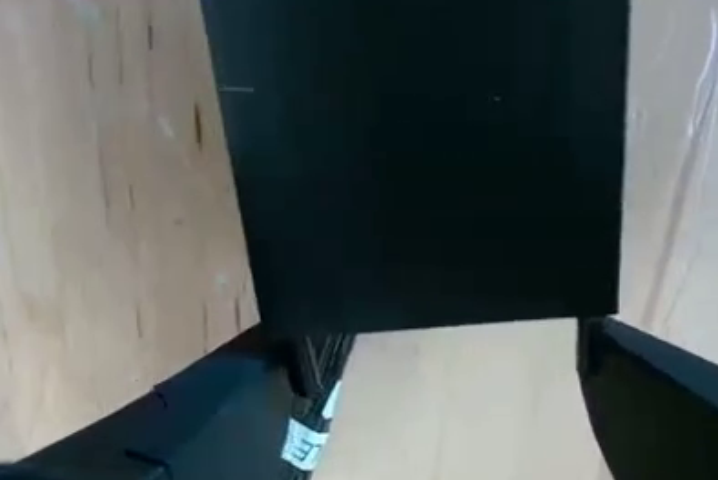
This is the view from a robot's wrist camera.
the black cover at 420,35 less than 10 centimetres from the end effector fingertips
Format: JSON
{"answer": true}
